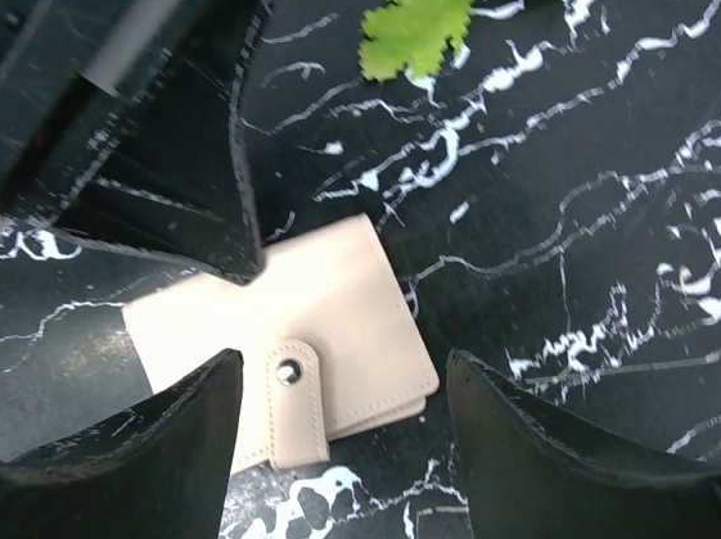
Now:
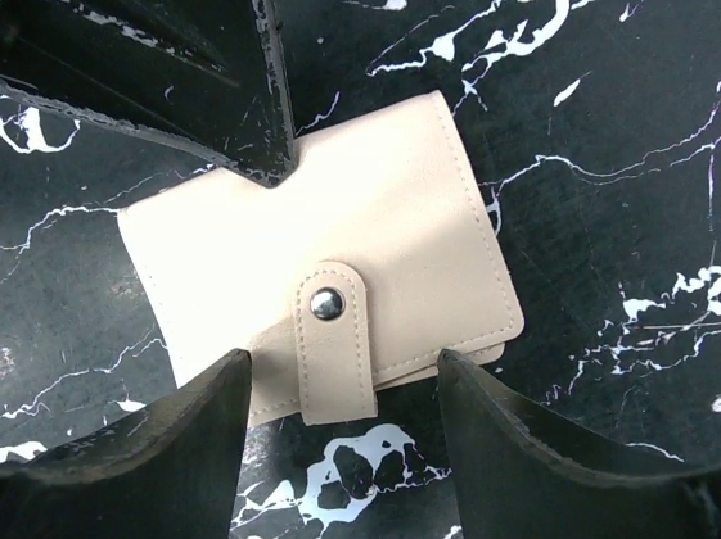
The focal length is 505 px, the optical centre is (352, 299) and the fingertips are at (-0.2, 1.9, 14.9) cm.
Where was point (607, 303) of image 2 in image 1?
[497, 364]
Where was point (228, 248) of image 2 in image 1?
[212, 334]
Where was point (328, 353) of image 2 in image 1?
[290, 411]
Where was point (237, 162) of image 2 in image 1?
[219, 269]
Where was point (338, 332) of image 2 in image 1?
[298, 394]
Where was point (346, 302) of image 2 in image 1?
[304, 370]
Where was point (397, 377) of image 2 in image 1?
[345, 428]
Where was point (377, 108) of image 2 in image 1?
[322, 225]
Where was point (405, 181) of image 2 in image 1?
[344, 281]
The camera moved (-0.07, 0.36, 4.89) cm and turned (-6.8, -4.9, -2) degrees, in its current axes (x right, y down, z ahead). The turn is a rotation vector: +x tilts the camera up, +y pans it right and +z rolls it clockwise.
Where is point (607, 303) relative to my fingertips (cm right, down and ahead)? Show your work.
In image 1: (497, 364)
Lens distortion: small
Without the rotation = (497, 364) rotated by (6.8, 4.9, 2) degrees = (542, 311)
Shift in x = 542 - 607 = -65 px
Pixels from centre = 542 - 352 = 190 px
Depth = (focal length * move right - pixels from centre * move ahead) / shift = (505 * (-0.07) - 190 * 4.89) / (-65) = (-35.35 - 929.1) / (-65) = -964.45 / (-65) = 14.8 cm
Right of the camera = (x - centre x) * depth / focal length = (607 - 352) * 14.8 / 505 = 7.5 cm
Down from the camera = (y - centre y) * depth / focal length = (303 - 299) * 14.8 / 505 = 0.1 cm
Offset = (right, down, depth) - fingertips = (7.5, 0.1, 14.8) - (-0.2, 1.9, 14.9) = (7.7, -1.8, -0.1) cm
Between the fingers? no
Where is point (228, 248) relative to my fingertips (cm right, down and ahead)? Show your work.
In image 1: (212, 334)
Lens distortion: small
Without the rotation = (212, 334) rotated by (6.8, 4.9, 2) degrees = (258, 270)
Shift in x = 258 - 228 = 30 px
Pixels from centre = 258 - 352 = -94 px
Depth = (focal length * move right - pixels from centre * move ahead) / shift = (505 * (-0.07) - (-94) * 4.89) / 30 = (-35.35 - (-459.66)) / 30 = 424.31 / 30 = 14.1 cm
Right of the camera = (x - centre x) * depth / focal length = (228 - 352) * 14.1 / 505 = -3.5 cm
Down from the camera = (y - centre y) * depth / focal length = (248 - 299) * 14.1 / 505 = -1.4 cm
Offset = (right, down, depth) - fingertips = (-3.5, -1.4, 14.1) - (-0.2, 1.9, 14.9) = (-3.3, -3.3, -0.8) cm
Between the fingers? no
